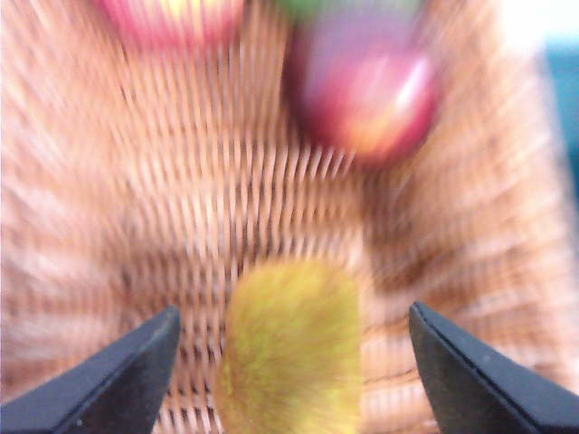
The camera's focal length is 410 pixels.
Please give the three-axis offset from the jaws to the golden-brown fruit seen at (291, 347). In mm, please. A rough figure will do. Answer in JSON. Use signs: + is left and down and forward.
=> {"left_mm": 3, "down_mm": 17, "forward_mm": 7}
